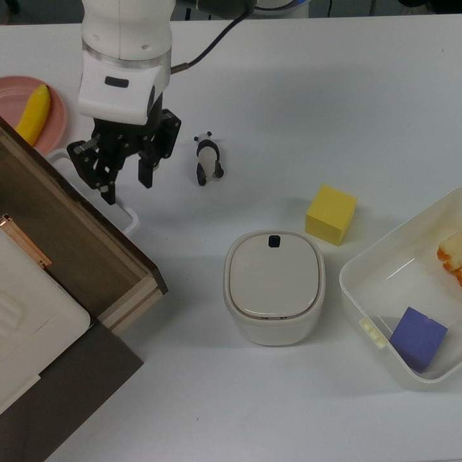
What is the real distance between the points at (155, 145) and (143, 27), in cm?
22.3
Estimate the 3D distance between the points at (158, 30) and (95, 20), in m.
0.06
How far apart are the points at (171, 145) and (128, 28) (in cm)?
21.5
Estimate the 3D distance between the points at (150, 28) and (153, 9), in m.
0.02
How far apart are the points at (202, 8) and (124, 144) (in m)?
0.18
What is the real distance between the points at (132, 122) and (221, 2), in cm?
15.8
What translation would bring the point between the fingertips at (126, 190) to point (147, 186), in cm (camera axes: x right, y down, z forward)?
2.4, -0.6, 0.8
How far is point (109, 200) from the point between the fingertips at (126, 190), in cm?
3.1
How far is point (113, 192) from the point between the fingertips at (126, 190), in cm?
3.6
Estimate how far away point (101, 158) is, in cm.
68.0
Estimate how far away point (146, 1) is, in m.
0.51
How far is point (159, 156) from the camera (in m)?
0.73
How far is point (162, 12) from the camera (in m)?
0.53
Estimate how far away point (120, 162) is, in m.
0.67
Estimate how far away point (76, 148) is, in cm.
63.4
